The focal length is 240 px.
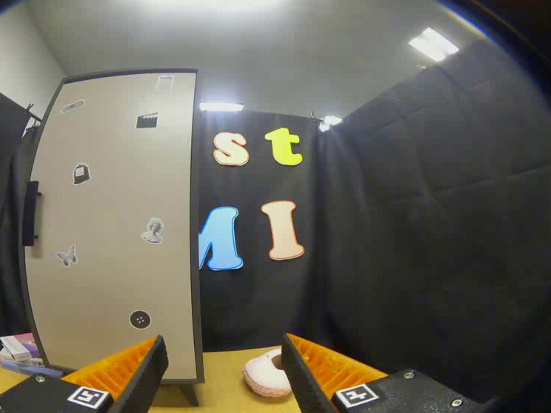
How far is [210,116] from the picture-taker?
1.314 meters

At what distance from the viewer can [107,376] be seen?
61mm

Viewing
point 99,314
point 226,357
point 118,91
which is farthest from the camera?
point 226,357

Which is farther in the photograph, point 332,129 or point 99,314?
point 332,129

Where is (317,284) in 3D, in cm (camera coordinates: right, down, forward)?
(18.9, 36.4, 93.5)

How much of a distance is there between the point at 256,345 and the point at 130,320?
0.802 metres

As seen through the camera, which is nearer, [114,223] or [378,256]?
[114,223]

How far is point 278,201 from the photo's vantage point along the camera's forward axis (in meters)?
1.182

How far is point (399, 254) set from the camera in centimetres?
66.9

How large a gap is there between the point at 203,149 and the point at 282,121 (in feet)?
1.817

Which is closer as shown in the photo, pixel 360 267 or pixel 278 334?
pixel 360 267

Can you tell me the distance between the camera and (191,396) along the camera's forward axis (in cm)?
41.0

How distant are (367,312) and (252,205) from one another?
2.505 ft

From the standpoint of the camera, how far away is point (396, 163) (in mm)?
753

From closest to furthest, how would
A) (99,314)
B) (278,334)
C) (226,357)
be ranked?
(99,314) → (226,357) → (278,334)

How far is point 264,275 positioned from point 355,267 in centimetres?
44.5

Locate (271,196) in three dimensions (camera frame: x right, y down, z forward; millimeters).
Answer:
(-19, -58, 1202)

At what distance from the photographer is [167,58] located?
5.481 feet

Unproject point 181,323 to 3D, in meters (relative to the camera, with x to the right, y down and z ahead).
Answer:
(-0.172, 0.255, 0.374)

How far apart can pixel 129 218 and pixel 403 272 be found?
757 mm

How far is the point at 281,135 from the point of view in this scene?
4.466 feet

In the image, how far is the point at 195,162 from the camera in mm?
436

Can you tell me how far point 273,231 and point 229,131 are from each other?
70.5 cm
